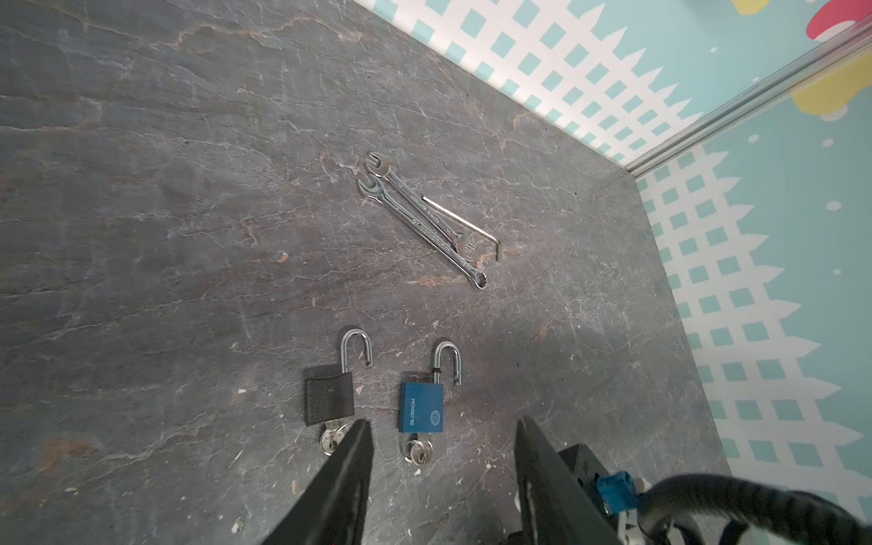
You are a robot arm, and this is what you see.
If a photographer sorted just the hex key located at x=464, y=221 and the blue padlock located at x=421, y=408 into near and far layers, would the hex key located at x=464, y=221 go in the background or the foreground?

The background

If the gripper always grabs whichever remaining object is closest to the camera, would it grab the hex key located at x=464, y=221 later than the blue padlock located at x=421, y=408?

Yes

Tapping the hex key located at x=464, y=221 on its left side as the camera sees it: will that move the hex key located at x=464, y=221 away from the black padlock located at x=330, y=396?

Yes

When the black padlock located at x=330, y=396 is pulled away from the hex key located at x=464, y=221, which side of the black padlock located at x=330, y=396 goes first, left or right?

Left

